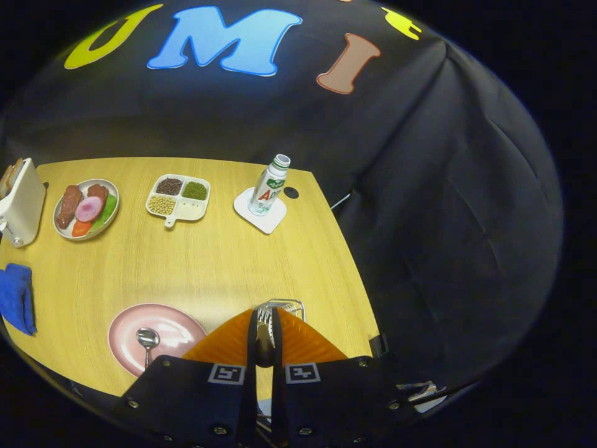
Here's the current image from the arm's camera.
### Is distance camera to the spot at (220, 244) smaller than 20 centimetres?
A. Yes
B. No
B. No

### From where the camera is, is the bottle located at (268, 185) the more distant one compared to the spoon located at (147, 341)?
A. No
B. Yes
B. Yes

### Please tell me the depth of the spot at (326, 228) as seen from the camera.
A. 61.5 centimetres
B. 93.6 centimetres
A. 61.5 centimetres

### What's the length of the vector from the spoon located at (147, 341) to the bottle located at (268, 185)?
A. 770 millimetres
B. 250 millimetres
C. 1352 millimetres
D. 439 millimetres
D. 439 millimetres

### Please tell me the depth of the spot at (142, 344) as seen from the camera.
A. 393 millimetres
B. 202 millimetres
B. 202 millimetres

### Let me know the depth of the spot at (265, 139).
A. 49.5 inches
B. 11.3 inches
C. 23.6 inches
C. 23.6 inches

